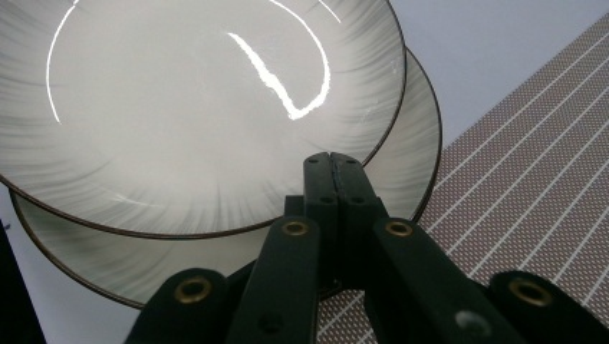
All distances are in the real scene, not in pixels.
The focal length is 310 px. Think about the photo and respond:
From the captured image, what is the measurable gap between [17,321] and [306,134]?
14.5 cm

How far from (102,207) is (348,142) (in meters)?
0.12

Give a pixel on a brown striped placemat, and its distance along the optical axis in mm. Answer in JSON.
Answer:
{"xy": [546, 156], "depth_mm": 170}

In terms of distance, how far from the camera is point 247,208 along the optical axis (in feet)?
0.46

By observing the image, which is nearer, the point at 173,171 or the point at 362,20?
the point at 173,171

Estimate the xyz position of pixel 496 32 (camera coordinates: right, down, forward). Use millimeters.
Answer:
(140, -103, 225)

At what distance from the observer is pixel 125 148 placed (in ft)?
0.53

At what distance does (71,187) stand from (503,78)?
249mm

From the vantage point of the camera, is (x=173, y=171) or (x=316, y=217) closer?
(x=316, y=217)

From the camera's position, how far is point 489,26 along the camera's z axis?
0.23 metres

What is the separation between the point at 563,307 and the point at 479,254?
0.10 meters

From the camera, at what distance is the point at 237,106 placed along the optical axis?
0.579ft

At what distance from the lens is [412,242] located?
6.7 centimetres

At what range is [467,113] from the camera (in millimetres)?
185

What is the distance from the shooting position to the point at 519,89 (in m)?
0.20

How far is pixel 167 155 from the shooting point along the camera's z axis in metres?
0.16

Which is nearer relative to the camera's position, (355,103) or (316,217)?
(316,217)

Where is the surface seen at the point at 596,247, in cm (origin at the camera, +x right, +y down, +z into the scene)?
(13.6, 3.5, 14.4)

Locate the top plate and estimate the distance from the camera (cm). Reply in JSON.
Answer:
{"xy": [194, 108], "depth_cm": 17.4}
